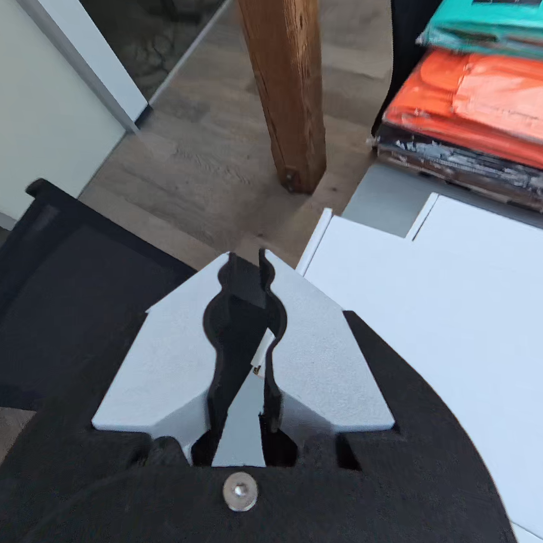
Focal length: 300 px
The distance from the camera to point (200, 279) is 11 centimetres.
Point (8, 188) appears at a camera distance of 161 centimetres.
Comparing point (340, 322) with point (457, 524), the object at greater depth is point (340, 322).
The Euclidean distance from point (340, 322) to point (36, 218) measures 63 centimetres.
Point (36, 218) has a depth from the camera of 52 centimetres.
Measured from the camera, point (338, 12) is 203 centimetres away.
